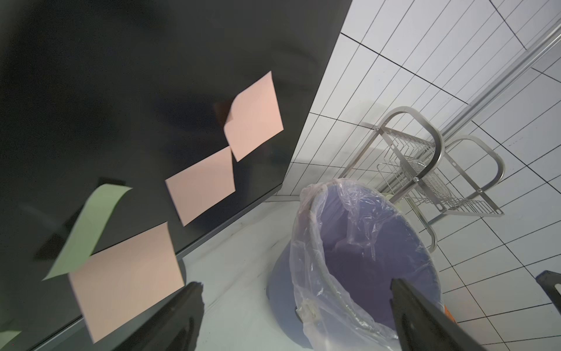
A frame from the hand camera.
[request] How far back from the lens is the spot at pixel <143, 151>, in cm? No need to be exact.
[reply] Around 15 cm.
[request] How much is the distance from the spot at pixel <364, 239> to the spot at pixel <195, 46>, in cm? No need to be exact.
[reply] Around 39 cm.
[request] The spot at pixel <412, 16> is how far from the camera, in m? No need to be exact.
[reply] Around 0.38 m.
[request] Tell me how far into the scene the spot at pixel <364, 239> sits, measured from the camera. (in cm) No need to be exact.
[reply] Around 39 cm.
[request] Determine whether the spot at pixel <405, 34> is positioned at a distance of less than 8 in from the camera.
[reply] Nope.
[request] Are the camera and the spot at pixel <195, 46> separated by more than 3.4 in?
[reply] Yep.
